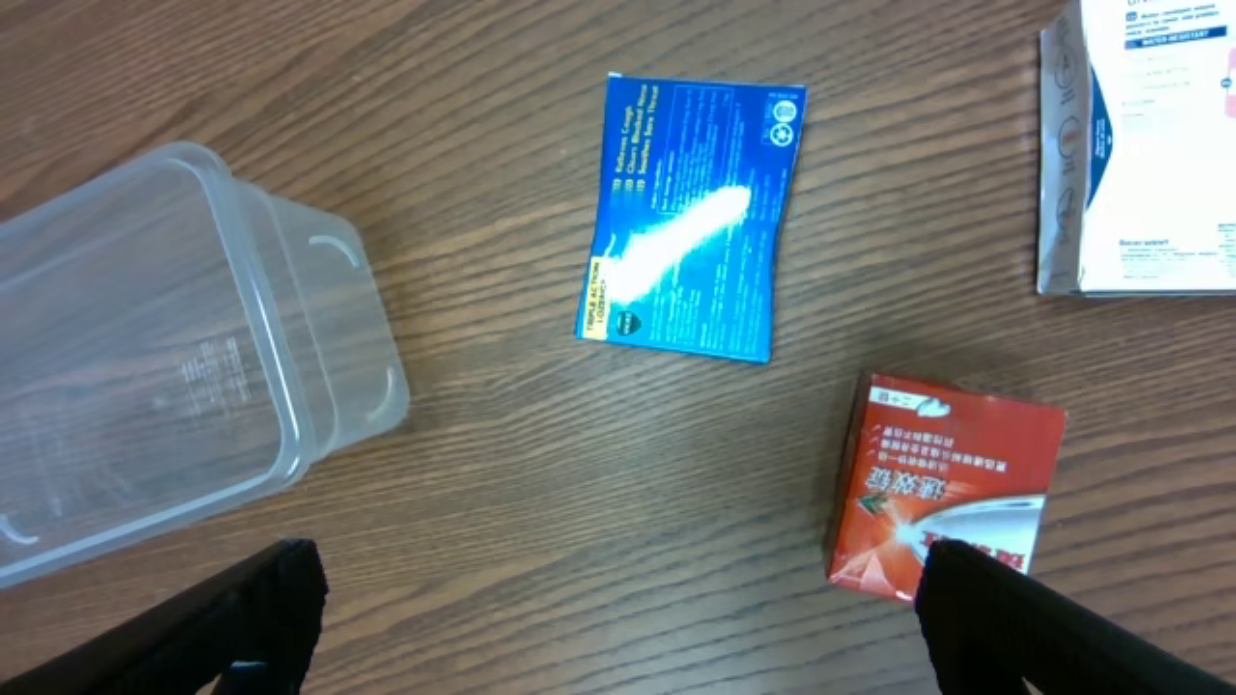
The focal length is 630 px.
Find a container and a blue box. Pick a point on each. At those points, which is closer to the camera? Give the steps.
Container: pixel (199, 356), depth ≈ 34.4 cm
Blue box: pixel (702, 136), depth ≈ 25.3 cm
Depths: 25.3 < 34.4
Answer: blue box
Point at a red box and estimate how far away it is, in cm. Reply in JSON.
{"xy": [951, 452], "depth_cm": 23.6}
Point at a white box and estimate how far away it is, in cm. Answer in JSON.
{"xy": [1140, 55], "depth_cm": 21.6}
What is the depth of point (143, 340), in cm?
35.2
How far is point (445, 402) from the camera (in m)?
0.314
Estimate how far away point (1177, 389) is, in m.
0.246
